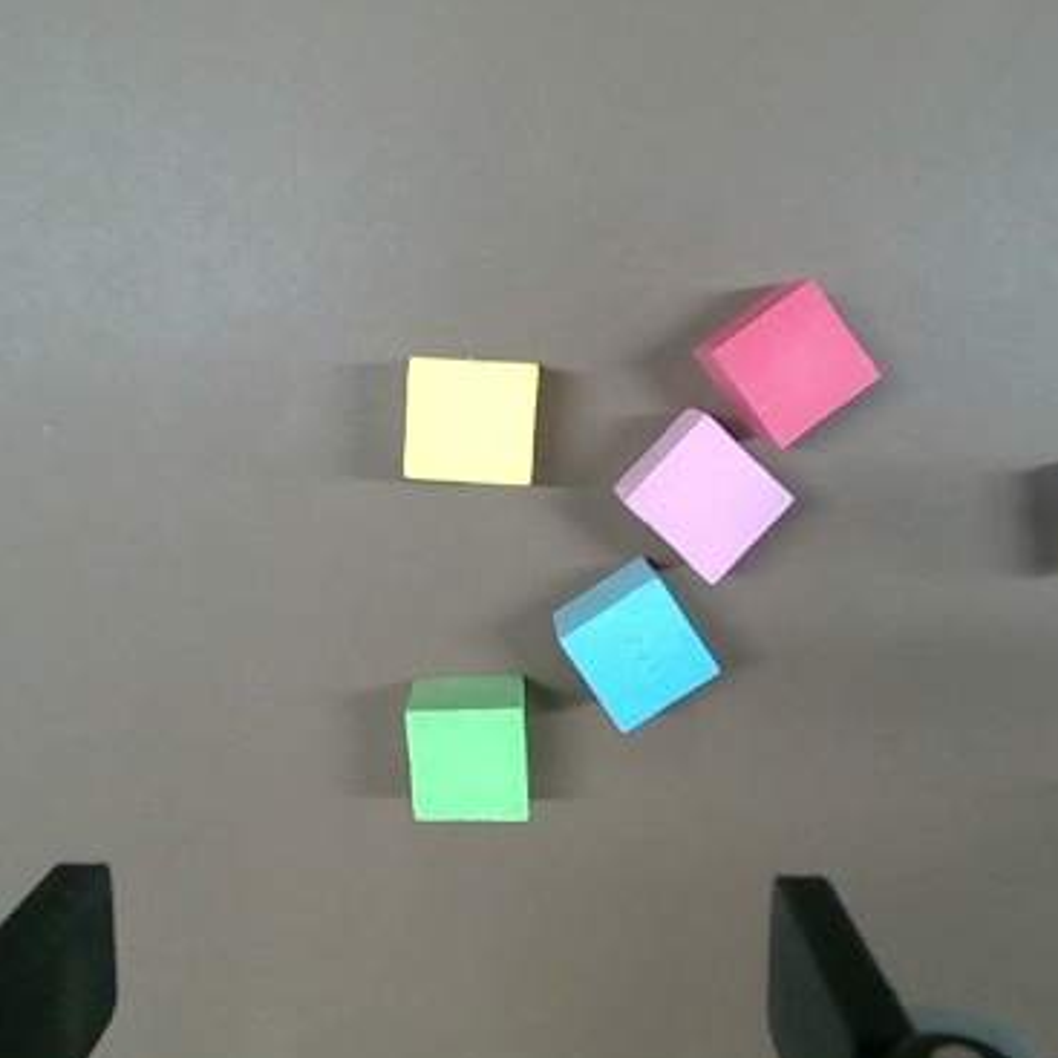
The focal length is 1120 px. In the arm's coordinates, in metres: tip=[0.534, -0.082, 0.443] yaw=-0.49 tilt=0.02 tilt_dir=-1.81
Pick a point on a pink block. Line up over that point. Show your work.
Pink block: pixel (707, 497)
Going straight down, the gripper lands at: (492, 538)
Error right in the image ≈ 0.107 m
Error up in the image ≈ 0.027 m
Image right, in the arm's axes = (cos(yaw), sin(yaw)) = (cos(-0.49), sin(-0.49)) = (0.882, -0.471)
Image up, in the arm's axes = (-sin(yaw), cos(yaw)) = (0.471, 0.882)
Move = error right × image right + error up × image up = 0.107 × (0.882, -0.471) + 0.027 × (0.471, 0.882) = (0.107, -0.027) m
Target = tip + move = (0.534, -0.082) + (0.107, -0.027) = (0.641, -0.109) m
Length of the move = √(0.107² + (-0.027)²) = 0.110 m
Lined up to begin with (within 0.02 m)? 0.110 ≥ 0.02, so no
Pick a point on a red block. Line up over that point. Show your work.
Red block: pixel (788, 361)
Going straight down, the gripper lands at: (492, 538)
Error right in the image ≈ 0.146 m
Error up in the image ≈ 0.092 m
Image right, in the arm's axes = (cos(yaw), sin(yaw)) = (cos(-0.49), sin(-0.49)) = (0.882, -0.471)
Image up, in the arm's axes = (-sin(yaw), cos(yaw)) = (0.471, 0.882)
Move = error right × image right + error up × image up = 0.146 × (0.882, -0.471) + 0.092 × (0.471, 0.882) = (0.172, 0.012) m
Target = tip + move = (0.534, -0.082) + (0.172, 0.012) = (0.706, -0.070) m
Length of the move = √(0.172² + 0.012²) = 0.172 m
Lined up to begin with (within 0.02 m)? 0.172 ≥ 0.02, so no
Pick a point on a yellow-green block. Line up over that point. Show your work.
Yellow-green block: pixel (468, 722)
Going straight down, the gripper lands at: (492, 538)
Error right in the image ≈ -0.013 m
Error up in the image ≈ -0.085 m
Image right, in the arm's axes = (cos(yaw), sin(yaw)) = (cos(-0.49), sin(-0.49)) = (0.882, -0.471)
Image up, in the arm's axes = (-sin(yaw), cos(yaw)) = (0.471, 0.882)
Move = error right × image right + error up × image up = -0.013 × (0.882, -0.471) + (-0.085) × (0.471, 0.882) = (-0.052, -0.069) m
Target = tip + move = (0.534, -0.082) + (-0.052, -0.069) = (0.482, -0.151) m
Length of the move = √((-0.052)² + (-0.069)²) = 0.086 m
Lined up to begin with (within 0.02 m)? 0.086 ≥ 0.02, so no
